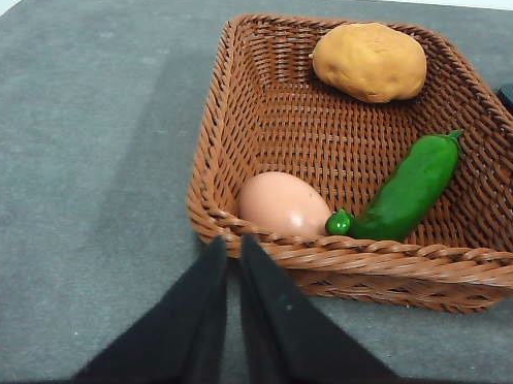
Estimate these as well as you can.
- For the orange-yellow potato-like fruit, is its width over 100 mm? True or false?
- False
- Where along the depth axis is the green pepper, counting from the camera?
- 272 mm
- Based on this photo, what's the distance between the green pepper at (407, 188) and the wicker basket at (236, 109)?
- 118 mm
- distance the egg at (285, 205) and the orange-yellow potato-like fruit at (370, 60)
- 180 mm
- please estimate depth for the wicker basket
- 317 mm
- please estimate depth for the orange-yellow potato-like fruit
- 369 mm
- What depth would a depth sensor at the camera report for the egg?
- 240 mm
